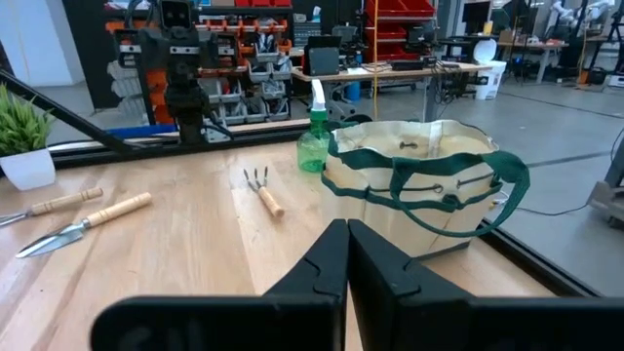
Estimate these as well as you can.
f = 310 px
Q1. Give me the fingertip distance to the bag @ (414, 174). Answer in a sentence.
A1. From the end effector fingertips to the bag it is 19.7 cm.

